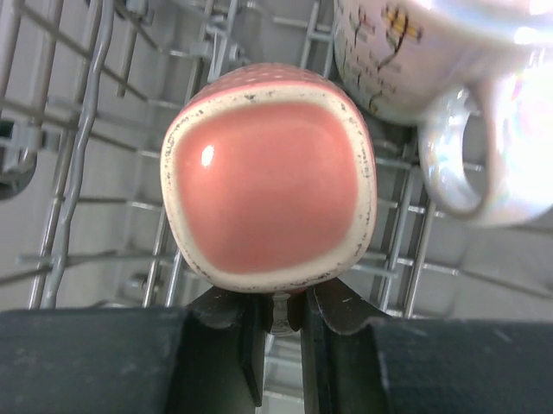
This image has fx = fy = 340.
The real-world distance between the salmon-pink mug located at (268, 177) and the white mug located at (432, 60) is approximately 5.5 centimetres.
In this image, the depth of the white mug located at (432, 60) is roughly 8.8 centimetres.
Of the salmon-pink mug located at (268, 177) and the point at (484, 260), the lower depth value goes to the salmon-pink mug located at (268, 177).
From the viewpoint of this photo, the point at (326, 235) is 8.0 centimetres away.
A string stretched from the point at (34, 163) to the point at (200, 159) would measure 8.3 centimetres.
The segment joining the point at (484, 260) and the point at (230, 83) has a length of 17.0 centimetres.
Of the two, the point at (34, 163) and the point at (277, 158), the farther is the point at (34, 163).
Judging by eye, the point at (211, 135) is 7.4 centimetres from the camera.
